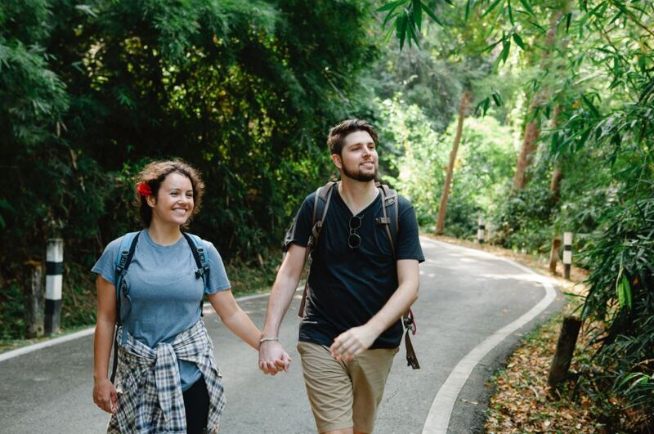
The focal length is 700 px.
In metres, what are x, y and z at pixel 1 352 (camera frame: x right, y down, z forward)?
(-3.32, 1.38, 7.11)

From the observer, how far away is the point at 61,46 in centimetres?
1074

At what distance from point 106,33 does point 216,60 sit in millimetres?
1910

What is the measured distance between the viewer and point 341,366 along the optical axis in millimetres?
3592

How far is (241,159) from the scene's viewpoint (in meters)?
13.1

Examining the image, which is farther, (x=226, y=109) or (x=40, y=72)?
(x=226, y=109)

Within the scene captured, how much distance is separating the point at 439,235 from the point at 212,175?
17993mm

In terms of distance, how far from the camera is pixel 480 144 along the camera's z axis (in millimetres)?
33844

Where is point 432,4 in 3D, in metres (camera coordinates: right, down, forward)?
(0.70, -1.42, 4.66)

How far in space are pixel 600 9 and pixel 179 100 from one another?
814 centimetres

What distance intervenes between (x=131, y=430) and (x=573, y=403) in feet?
15.6

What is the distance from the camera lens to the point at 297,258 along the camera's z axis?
372 centimetres

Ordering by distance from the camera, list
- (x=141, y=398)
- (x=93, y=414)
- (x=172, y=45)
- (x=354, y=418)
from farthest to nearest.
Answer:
(x=172, y=45) > (x=93, y=414) > (x=354, y=418) > (x=141, y=398)

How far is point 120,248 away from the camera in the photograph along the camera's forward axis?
321 centimetres

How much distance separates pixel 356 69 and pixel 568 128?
7.68 metres

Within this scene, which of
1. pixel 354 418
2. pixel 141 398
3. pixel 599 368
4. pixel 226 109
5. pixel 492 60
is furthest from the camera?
pixel 492 60

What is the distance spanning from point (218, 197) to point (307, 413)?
24.8 feet

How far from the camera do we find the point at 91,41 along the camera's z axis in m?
11.0

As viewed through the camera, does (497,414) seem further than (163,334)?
Yes

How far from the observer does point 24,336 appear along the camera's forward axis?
8062 millimetres

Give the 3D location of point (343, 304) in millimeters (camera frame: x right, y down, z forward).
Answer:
(86, 447, 3559)

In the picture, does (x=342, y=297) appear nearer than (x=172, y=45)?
Yes

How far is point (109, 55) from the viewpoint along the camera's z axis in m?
11.0
